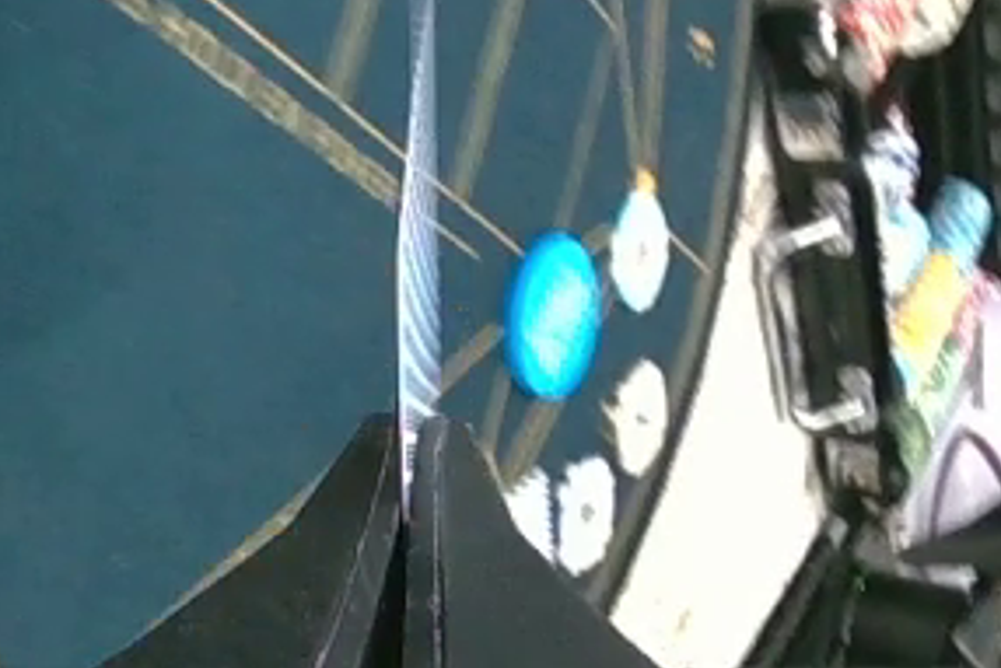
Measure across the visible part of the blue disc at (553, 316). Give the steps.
Physical size ≈ 5.3 cm
Edge pixels: (553, 232), (553, 400)
Size in the image = 400 − 232 = 168 px
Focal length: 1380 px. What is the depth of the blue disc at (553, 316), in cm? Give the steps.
Distance from the camera = focal length × physical size / size in the image = 1380 × 5.3 / 168 = 43.5 cm
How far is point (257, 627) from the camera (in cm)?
8.7
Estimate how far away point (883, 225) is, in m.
0.660
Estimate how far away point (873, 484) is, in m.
0.687
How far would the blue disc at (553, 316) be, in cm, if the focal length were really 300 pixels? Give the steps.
Distance from the camera = focal length × physical size / size in the image = 300 × 5.3 / 168 = 9.5 cm
